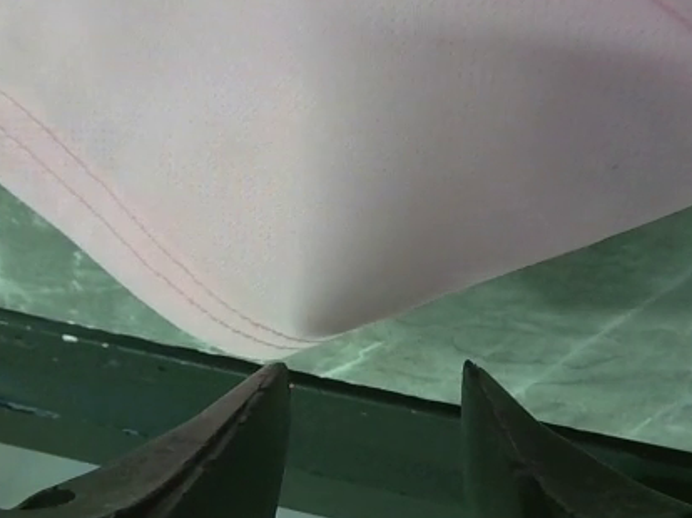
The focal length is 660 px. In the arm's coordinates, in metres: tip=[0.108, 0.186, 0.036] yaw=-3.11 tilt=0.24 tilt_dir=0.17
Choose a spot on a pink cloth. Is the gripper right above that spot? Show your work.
Pink cloth: pixel (306, 117)
Where the gripper would land: (392, 317)
Offset right in the picture: about -0.016 m
Offset up in the picture: about 0.053 m
Picture right, in the arm's axes = (cos(yaw), sin(yaw)) = (cos(-3.11), sin(-3.11)) = (-1.000, -0.032)
Picture up, in the arm's axes = (-sin(yaw), cos(yaw)) = (0.032, -1.000)
Move = offset right * picture right + offset up * picture up = -0.016 * (-1.000, -0.032) + 0.053 * (0.032, -1.000) = (0.018, -0.052) m
Target = tip + move = (0.108, 0.186) + (0.018, -0.052) = (0.126, 0.134) m
Distance to move = sqrt(0.018^2 + (-0.052)^2) = 0.055 m
Lined up (within 0.02 m)? 0.055 >= 0.02, so no
